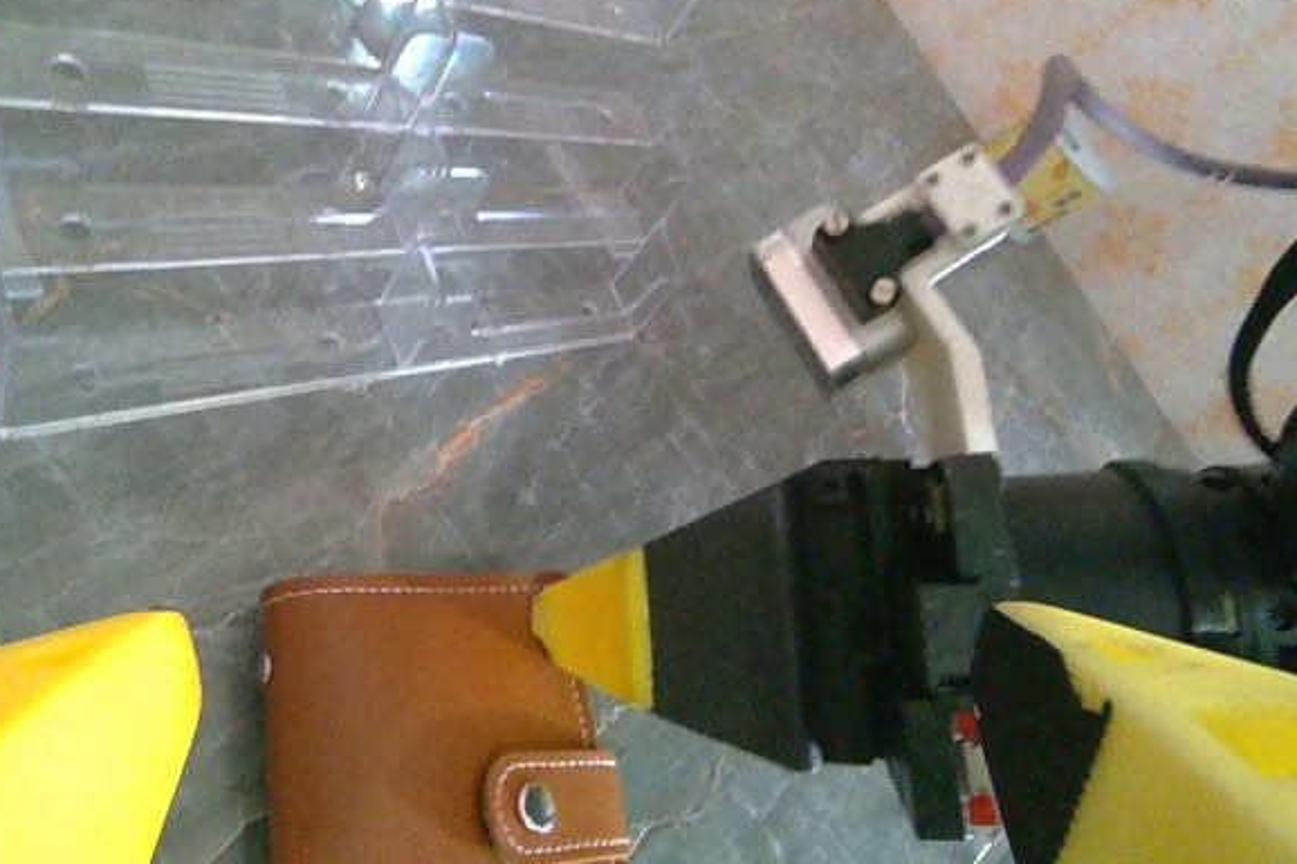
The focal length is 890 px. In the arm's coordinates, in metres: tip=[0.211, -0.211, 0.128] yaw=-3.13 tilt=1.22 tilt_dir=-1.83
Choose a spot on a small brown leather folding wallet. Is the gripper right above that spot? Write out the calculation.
Small brown leather folding wallet: pixel (431, 739)
Spot straight below the gripper: (218, 819)
Offset right in the picture ≈ 0.034 m
Offset up in the picture ≈ 0.016 m
Picture right, in the arm's axes = (cos(yaw), sin(yaw)) = (cos(-3.13), sin(-3.13)) = (-1.000, -0.012)
Picture up, in the arm's axes = (-sin(yaw), cos(yaw)) = (0.012, -1.000)
Move = offset right × picture right + offset up × picture up = 0.034 × (-1.000, -0.012) + 0.016 × (0.012, -1.000) = (-0.034, -0.016) m
Goal = tip + move = (0.211, -0.211) + (-0.034, -0.016) = (0.177, -0.227) m
Length of the move = √((-0.034)² + (-0.016)²) = 0.038 m
Lined up (within 0.02 m)? 0.038 ≥ 0.02, so no
